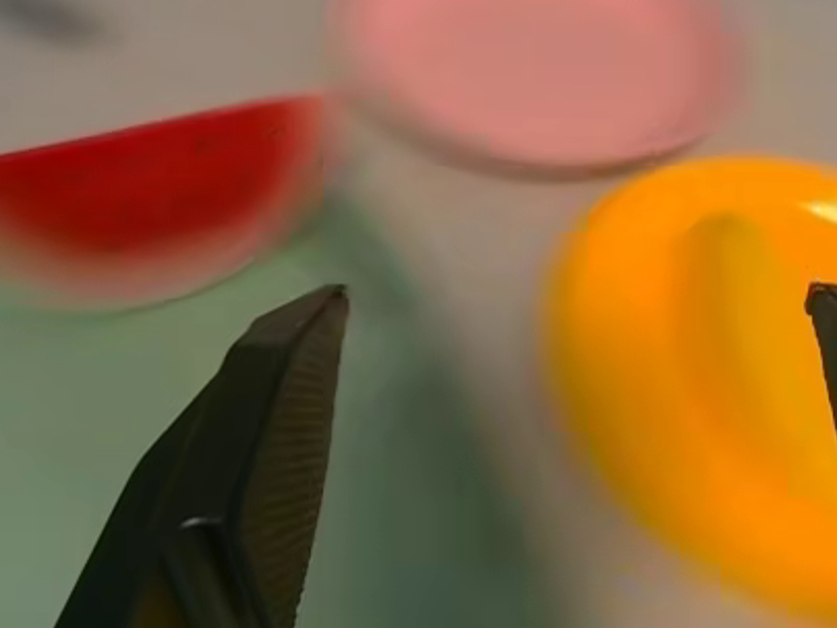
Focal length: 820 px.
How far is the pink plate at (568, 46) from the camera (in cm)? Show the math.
Physical size ≈ 18.9 cm
Endpoints: (331, 23), (731, 63)
Apparent size = sqrt((731 - 331)^2 + (63 - 23)^2) = 402 px
Distance from the camera = focal length * physical size / apparent size = 820 * 18.9 / 402 = 38.6 cm
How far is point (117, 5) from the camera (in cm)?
37.8
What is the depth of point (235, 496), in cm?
8.1
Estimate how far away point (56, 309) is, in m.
0.27
